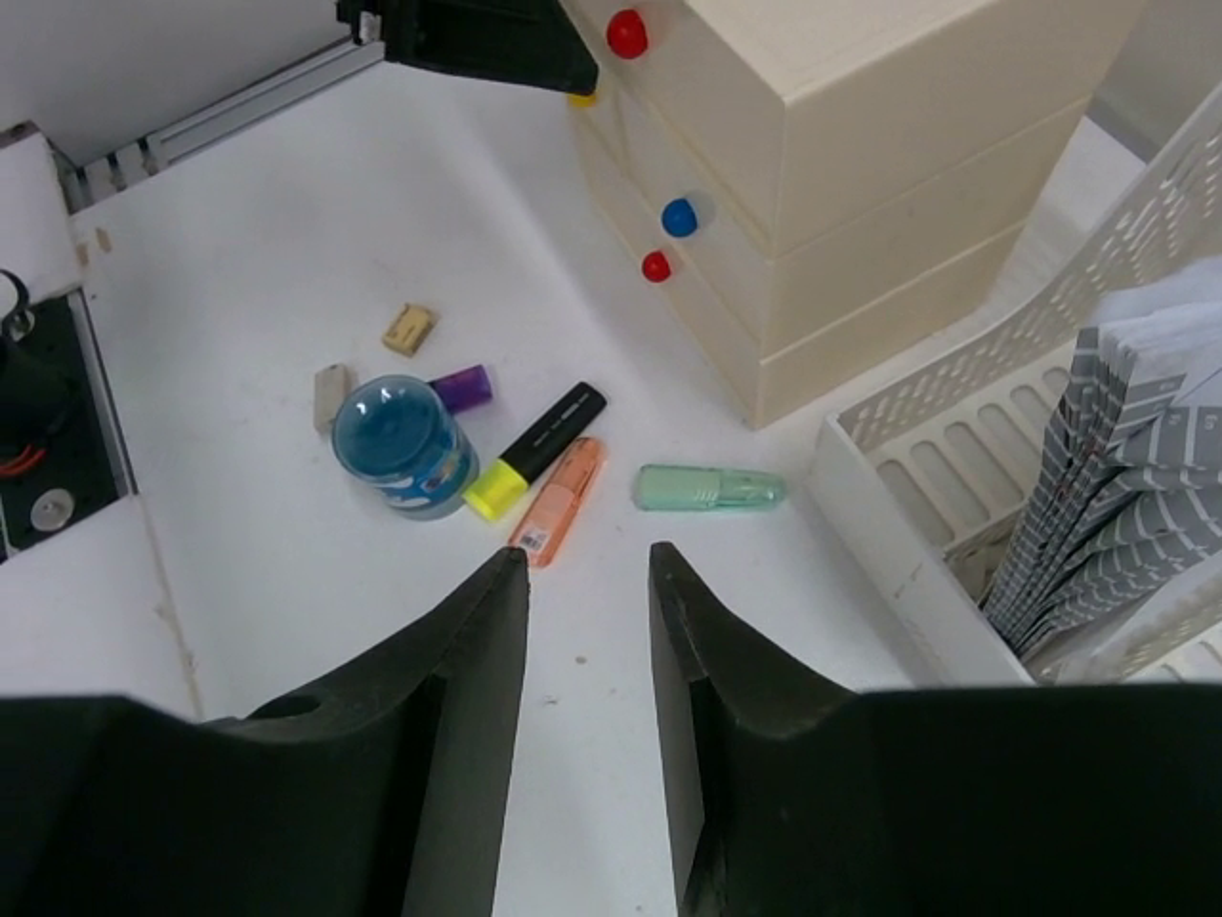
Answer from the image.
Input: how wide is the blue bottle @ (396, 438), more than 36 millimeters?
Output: Yes.
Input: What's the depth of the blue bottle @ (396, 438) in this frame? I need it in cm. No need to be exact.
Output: 40 centimeters.
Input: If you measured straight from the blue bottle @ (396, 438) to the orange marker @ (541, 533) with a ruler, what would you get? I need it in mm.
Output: 97 millimeters.
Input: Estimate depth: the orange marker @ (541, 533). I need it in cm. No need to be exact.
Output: 44 centimeters.
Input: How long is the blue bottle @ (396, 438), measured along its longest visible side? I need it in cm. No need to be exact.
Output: 9 centimeters.
